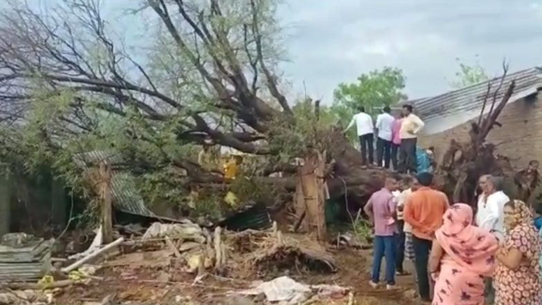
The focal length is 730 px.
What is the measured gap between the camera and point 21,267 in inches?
412

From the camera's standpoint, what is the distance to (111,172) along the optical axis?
15.1 meters

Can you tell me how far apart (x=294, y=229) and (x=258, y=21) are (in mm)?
4494

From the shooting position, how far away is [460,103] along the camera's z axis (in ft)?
69.3

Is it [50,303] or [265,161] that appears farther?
[265,161]

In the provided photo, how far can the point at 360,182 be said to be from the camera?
51.1 feet

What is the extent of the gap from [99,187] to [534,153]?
34.0 feet

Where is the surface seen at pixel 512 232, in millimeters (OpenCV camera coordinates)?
(1835, 604, 5570)

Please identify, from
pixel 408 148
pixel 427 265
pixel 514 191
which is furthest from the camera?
pixel 408 148

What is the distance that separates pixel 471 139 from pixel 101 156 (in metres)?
7.67

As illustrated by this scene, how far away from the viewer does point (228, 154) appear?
16797 mm

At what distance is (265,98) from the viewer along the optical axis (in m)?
16.4

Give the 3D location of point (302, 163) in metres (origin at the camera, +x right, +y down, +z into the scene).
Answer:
(0.64, 0.23, 14.98)

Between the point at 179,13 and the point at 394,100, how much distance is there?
96.8ft

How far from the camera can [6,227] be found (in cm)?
1655

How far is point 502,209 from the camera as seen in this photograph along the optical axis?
24.5 feet

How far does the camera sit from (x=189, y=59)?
15297 mm

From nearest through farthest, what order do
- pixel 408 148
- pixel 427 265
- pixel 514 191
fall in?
pixel 427 265
pixel 514 191
pixel 408 148

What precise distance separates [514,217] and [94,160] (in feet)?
36.9

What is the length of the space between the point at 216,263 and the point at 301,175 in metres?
3.72

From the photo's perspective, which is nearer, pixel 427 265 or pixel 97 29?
pixel 427 265

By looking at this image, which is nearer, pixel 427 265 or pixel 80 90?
pixel 427 265

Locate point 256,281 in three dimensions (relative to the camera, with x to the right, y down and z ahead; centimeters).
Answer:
(-21, 183, 1043)
